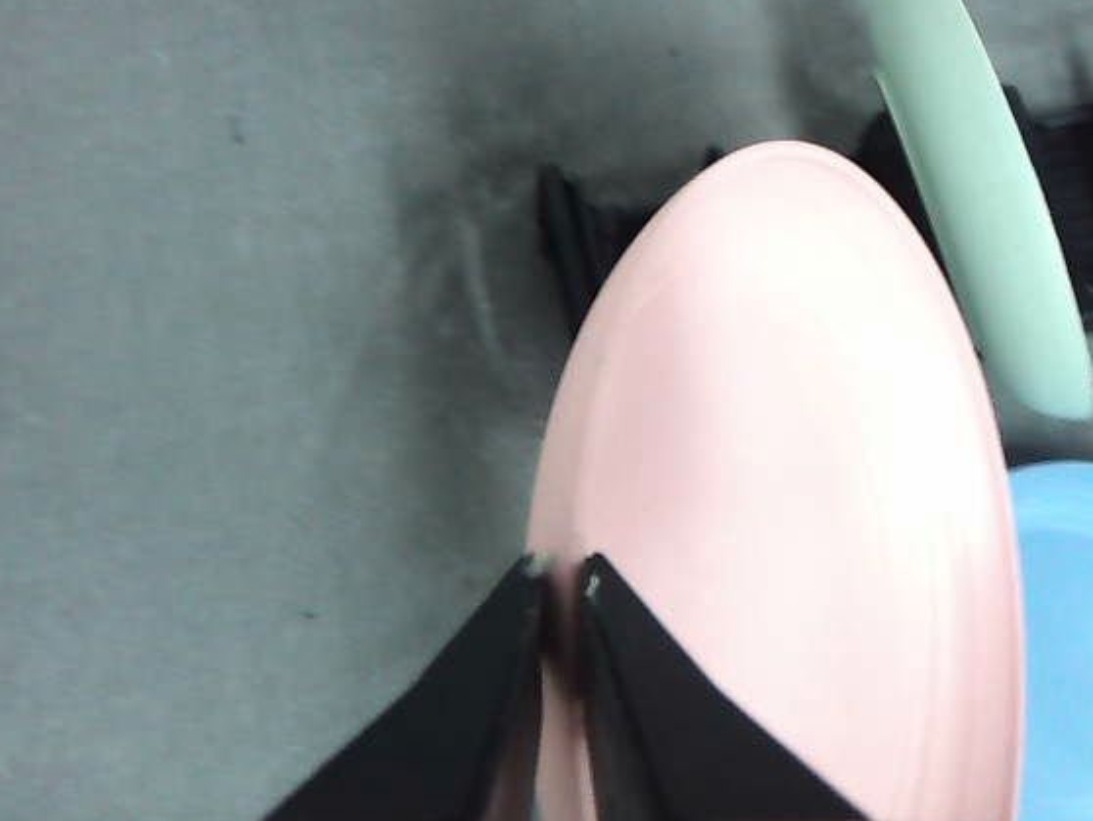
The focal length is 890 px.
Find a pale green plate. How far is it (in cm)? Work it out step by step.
Position in the image: (982, 193)
Edge pixels: (926, 207), (1033, 168)
Span in pixels = sqrt((1033 - 926)^2 + (207 - 168)^2) = 114 px
Physical span: about 3.8 cm
Distance = focal length * physical span / span in pixels = 890 * 3.8 / 114 = 29.7 cm
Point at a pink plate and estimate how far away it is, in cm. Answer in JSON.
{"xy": [772, 443], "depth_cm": 21.7}
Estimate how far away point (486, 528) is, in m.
0.419
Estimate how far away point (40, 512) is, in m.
0.415
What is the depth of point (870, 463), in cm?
24.6
